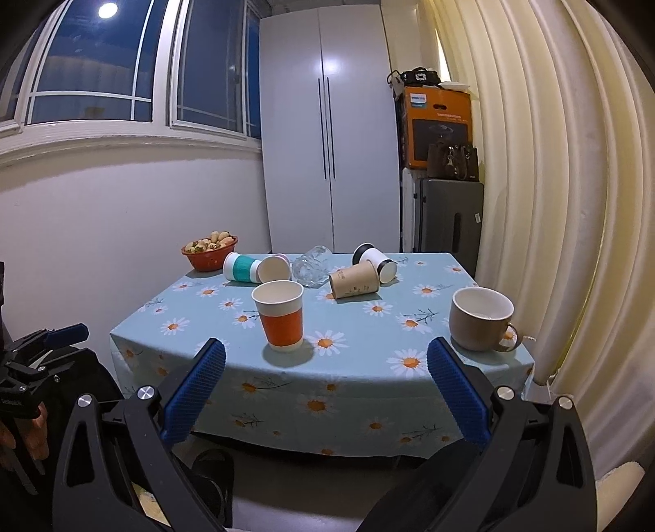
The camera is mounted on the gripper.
What does the plain-inside cup located at (287, 303) measure across, in metres?
around 0.059 m
Would a 0.1 m slot accommodate the brown cup located at (358, 279) widthwise?
yes
How long is the plain-inside cup located at (287, 303) from one end to the other, in metres?
around 0.105 m
Give me a length estimate for the brown cup located at (358, 279). [metres]
around 0.095 m
Figure out whether the white wardrobe or the beige mug located at (487, 309) is nearer the camera.
the beige mug
How far off is the beige mug located at (487, 309) from the white wardrobe located at (328, 113), in metres?
around 1.728 m
